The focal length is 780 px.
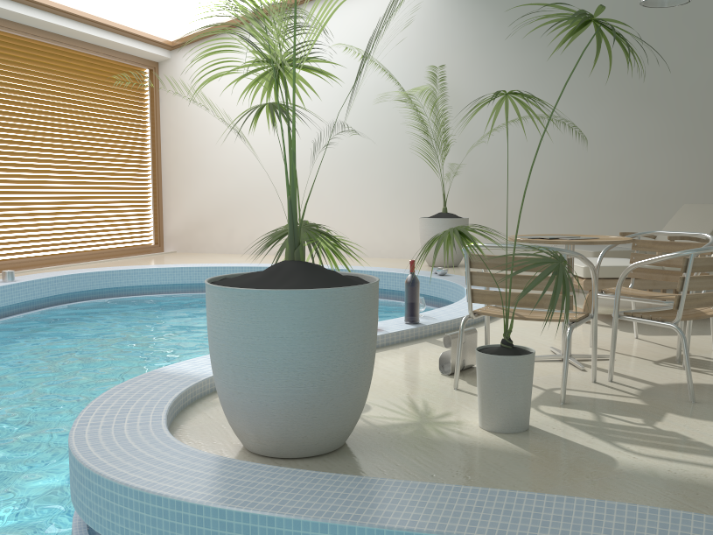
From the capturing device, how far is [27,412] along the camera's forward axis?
441 centimetres

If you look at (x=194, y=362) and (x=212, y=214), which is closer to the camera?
(x=194, y=362)

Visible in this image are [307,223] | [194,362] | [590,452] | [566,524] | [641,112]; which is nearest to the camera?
[566,524]

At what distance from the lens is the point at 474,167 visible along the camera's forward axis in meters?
11.0

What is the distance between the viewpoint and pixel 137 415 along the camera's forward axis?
3156 mm

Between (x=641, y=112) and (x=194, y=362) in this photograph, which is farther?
(x=641, y=112)

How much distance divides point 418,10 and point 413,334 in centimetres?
720

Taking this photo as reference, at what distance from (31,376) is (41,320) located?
2472 mm

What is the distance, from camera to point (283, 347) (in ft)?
8.80

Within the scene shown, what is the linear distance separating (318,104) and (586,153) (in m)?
3.98

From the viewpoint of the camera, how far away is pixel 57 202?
1071 centimetres

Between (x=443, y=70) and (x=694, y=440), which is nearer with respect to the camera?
(x=694, y=440)

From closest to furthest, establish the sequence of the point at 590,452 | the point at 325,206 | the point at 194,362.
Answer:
1. the point at 590,452
2. the point at 194,362
3. the point at 325,206

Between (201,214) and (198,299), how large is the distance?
367 centimetres

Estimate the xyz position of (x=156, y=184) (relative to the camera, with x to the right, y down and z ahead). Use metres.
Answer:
(-3.19, -1.32, 12.53)

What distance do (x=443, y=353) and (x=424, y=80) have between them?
24.9 ft

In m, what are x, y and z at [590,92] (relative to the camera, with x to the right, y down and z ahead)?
(3.15, -2.36, 10.38)

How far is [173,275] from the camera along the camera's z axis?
941cm

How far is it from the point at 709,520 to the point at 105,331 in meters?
5.84

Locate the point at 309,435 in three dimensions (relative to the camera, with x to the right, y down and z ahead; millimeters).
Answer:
(-169, 604, 2791)

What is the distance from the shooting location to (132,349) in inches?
242

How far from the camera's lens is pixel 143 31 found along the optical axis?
37.7 feet

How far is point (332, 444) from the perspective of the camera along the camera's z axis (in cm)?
288
